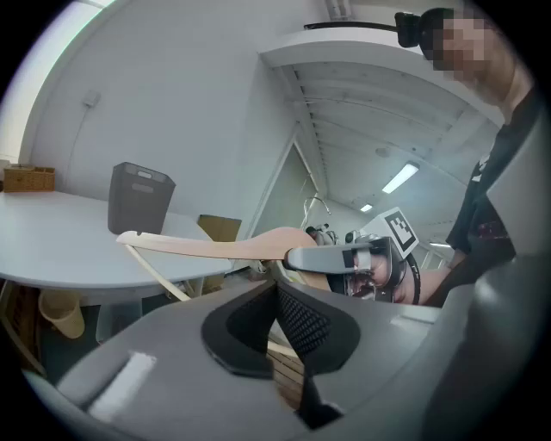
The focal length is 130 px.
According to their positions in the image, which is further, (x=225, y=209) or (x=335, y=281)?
(x=225, y=209)

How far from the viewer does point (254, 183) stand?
5.486 feet

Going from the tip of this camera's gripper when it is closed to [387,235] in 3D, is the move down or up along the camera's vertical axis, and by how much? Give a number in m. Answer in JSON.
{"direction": "up", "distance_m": 0.032}

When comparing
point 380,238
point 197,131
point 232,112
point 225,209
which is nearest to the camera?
point 380,238

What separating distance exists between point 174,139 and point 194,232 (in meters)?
0.682

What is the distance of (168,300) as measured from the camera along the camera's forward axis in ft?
2.618

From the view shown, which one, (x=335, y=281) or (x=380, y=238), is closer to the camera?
(x=380, y=238)

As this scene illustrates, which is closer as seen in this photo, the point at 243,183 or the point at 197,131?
the point at 197,131

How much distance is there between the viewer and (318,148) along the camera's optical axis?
2.714m

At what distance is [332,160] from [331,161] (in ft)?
0.194

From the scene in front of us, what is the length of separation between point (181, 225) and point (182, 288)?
100.5 cm

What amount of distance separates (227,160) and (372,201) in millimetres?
4817

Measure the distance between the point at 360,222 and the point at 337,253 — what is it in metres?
5.259

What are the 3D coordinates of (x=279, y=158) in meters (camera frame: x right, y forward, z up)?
(0.053, 1.914, 0.944)

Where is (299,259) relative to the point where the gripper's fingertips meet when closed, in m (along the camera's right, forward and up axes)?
(0.019, 0.037, 0.006)

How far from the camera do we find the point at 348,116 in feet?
4.794

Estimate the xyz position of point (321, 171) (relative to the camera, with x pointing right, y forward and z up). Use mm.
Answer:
(1363, 3643, 1427)

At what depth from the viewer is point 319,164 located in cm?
327.5

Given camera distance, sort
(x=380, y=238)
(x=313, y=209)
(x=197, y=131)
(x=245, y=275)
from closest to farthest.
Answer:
(x=380, y=238) → (x=197, y=131) → (x=245, y=275) → (x=313, y=209)

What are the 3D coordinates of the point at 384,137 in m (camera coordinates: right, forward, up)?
(1.641, 1.429, 1.245)

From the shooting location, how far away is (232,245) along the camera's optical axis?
143 millimetres

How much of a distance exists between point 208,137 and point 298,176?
8.273 ft

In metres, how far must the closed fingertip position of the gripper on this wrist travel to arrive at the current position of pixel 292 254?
0.043

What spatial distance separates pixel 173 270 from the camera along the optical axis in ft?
1.160

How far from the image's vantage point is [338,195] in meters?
5.321

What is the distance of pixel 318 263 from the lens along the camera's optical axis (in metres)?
0.143

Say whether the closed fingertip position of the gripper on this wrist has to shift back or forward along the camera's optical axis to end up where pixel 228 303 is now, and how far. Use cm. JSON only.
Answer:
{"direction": "back", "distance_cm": 4.2}
